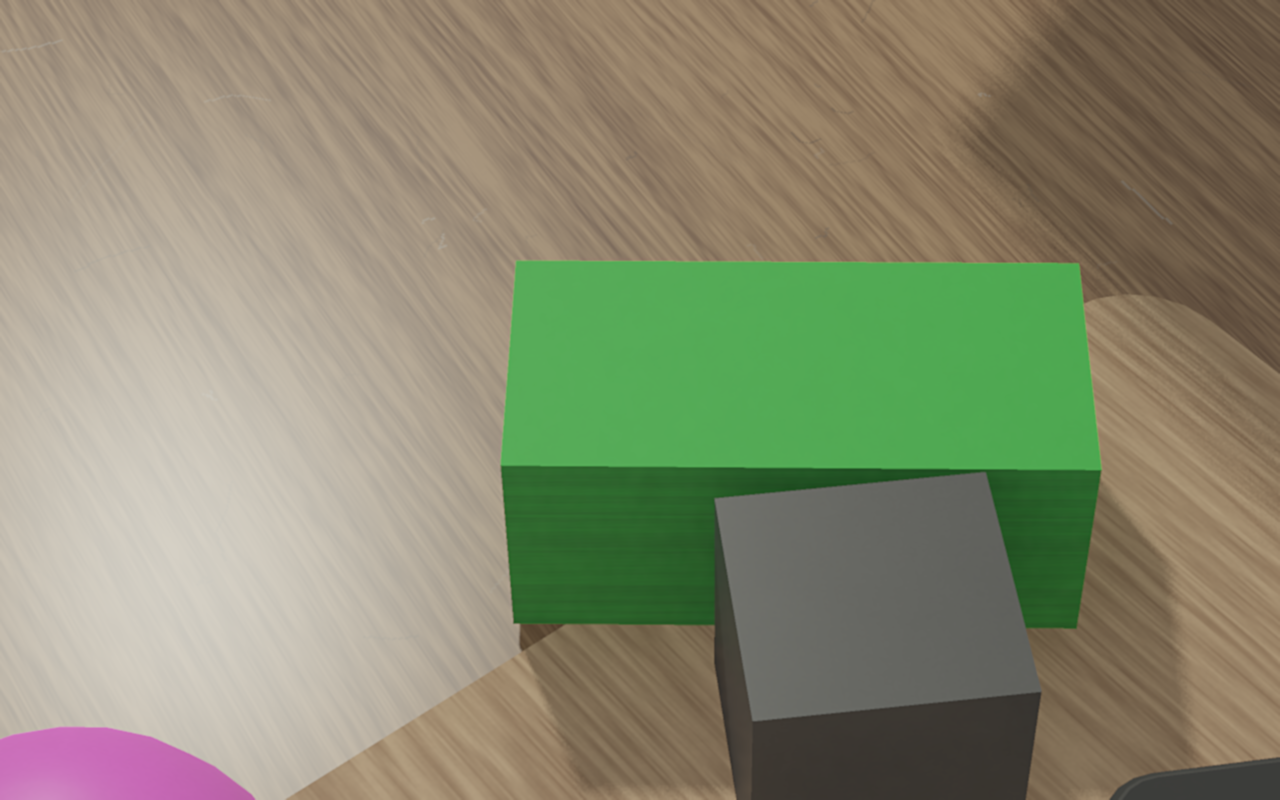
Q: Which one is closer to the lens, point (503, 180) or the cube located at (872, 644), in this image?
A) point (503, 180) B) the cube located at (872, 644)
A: B) the cube located at (872, 644)
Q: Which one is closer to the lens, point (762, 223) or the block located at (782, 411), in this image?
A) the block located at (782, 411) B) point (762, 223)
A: A) the block located at (782, 411)
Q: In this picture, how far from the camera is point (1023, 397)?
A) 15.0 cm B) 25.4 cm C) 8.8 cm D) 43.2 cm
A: D) 43.2 cm
